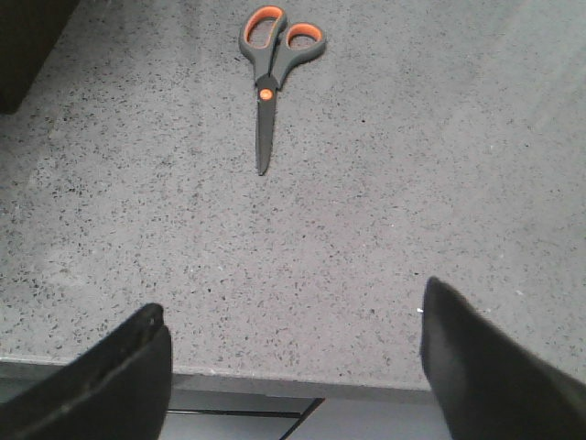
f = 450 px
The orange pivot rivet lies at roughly 38 cm from the camera.
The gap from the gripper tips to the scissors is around 33 cm.
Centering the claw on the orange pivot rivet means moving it 3 cm left and 3 cm up.
